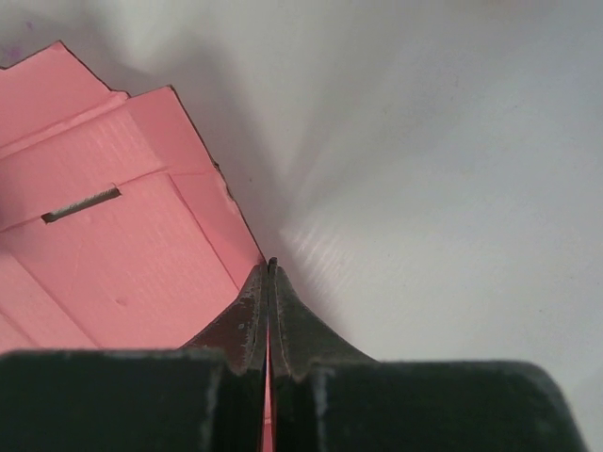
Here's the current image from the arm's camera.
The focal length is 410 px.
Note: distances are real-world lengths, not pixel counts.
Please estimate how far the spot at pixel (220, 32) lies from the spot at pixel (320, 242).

Approx. 88 mm.

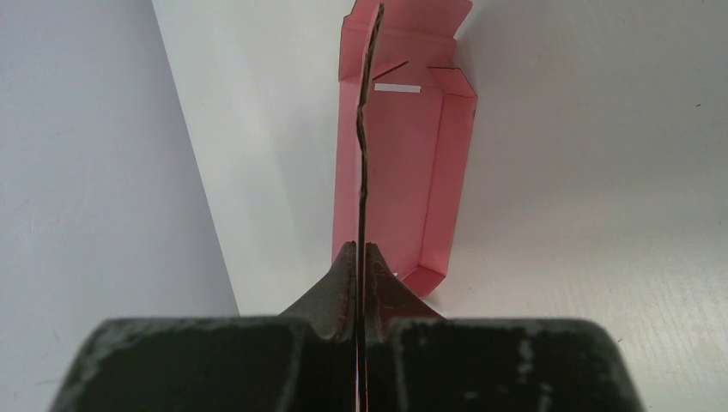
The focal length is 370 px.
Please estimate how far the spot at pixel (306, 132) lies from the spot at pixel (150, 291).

Approx. 370 mm.

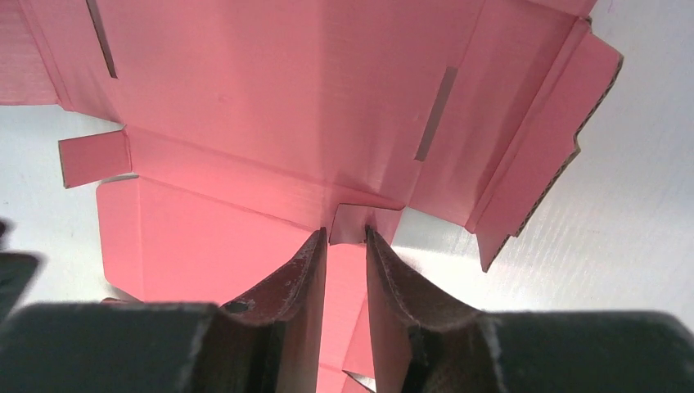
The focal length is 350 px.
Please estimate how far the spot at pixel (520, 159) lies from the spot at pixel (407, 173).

Approx. 39 mm.

